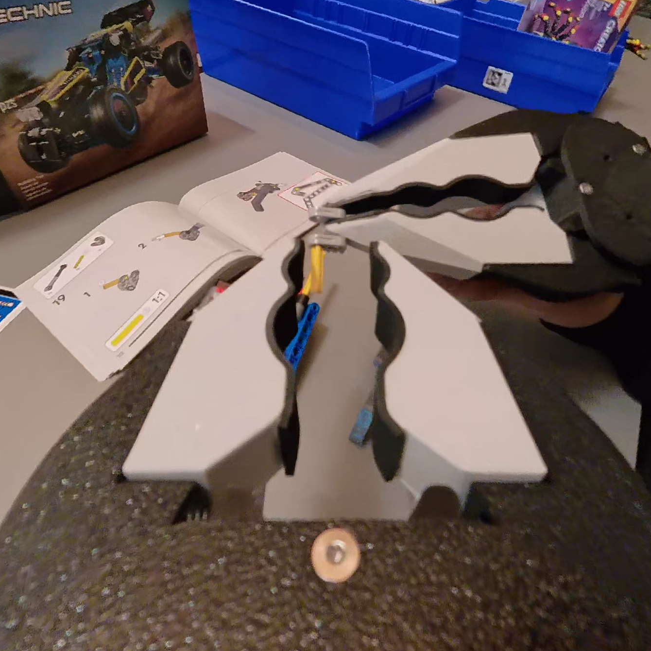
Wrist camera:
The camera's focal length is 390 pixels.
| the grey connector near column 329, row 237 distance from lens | 5.9 inches |
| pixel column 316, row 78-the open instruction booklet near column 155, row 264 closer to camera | the open instruction booklet near column 155, row 264 |
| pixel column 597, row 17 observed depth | 19.8 inches |
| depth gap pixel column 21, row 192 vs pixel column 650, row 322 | 3.2 inches |
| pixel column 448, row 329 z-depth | 3.7 inches |
